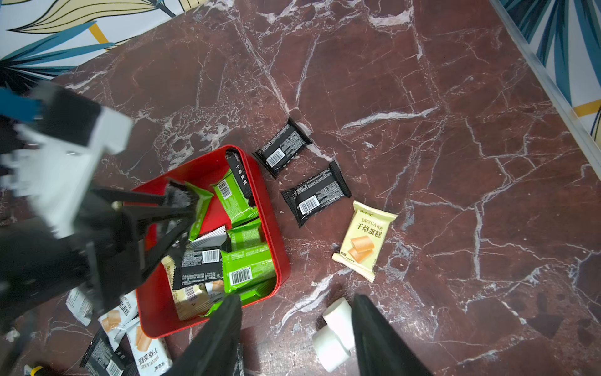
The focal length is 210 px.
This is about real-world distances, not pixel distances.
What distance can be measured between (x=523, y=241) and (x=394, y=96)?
0.747 feet

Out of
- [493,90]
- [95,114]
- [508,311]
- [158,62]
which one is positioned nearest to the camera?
[95,114]

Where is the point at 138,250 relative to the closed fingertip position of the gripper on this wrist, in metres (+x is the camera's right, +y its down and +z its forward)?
(-0.130, 0.000, 0.080)

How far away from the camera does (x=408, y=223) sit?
0.902ft

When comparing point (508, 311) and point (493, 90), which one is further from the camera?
point (493, 90)

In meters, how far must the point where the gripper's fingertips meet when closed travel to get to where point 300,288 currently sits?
0.21

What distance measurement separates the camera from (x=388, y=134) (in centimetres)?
29.9

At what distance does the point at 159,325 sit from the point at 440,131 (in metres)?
0.44

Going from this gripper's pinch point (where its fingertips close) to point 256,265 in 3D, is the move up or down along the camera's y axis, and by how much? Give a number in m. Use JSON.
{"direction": "down", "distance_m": 0.045}

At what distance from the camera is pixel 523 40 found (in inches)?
11.34

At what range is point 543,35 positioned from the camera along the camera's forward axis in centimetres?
28.5

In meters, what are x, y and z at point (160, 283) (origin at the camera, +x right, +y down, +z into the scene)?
(-0.193, 0.132, 0.302)

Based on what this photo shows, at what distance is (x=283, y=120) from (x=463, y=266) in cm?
30.0

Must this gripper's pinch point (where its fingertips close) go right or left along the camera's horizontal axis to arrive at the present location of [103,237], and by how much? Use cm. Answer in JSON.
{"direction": "left", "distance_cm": 13.7}

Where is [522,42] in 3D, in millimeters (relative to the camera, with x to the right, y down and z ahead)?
(311, -181, 288)

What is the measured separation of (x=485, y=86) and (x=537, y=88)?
0.195 feet

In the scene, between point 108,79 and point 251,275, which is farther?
point 108,79

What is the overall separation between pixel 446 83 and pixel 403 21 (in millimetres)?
115

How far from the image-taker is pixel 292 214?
306 millimetres

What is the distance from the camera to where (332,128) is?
31.6cm

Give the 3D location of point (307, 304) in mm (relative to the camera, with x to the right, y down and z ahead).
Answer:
(17, 149, 282)

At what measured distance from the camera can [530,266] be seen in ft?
0.80

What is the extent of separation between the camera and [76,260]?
5.97 inches

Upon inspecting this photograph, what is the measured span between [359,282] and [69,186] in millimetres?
296

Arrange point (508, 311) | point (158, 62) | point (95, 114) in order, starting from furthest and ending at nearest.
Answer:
point (158, 62)
point (508, 311)
point (95, 114)

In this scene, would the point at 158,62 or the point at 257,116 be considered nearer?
the point at 257,116

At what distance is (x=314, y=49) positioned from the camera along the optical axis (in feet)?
1.13
